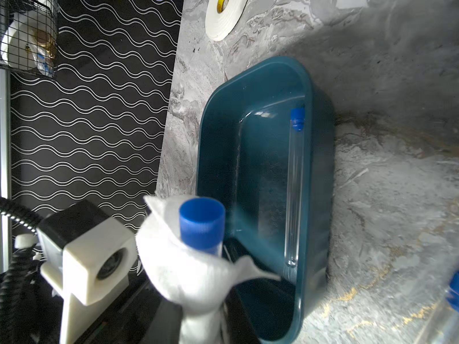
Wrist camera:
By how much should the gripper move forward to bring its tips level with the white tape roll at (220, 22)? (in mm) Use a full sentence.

The approach depth from the fingertips to the white tape roll at (220, 22) is about 362 millimetres.

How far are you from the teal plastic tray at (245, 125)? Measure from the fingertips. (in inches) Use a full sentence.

The gap from the gripper tips to the teal plastic tray at (245, 125) is around 9.0 inches.

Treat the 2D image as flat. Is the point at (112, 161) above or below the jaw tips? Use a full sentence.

The point at (112, 161) appears above the jaw tips in the 2D image.

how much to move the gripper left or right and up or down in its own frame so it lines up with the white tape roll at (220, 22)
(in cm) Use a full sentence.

To line the gripper up with the white tape roll at (220, 22) in its own frame, it should move 2.4 centimetres right and 15.4 centimetres up.

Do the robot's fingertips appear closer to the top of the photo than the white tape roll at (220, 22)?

No.

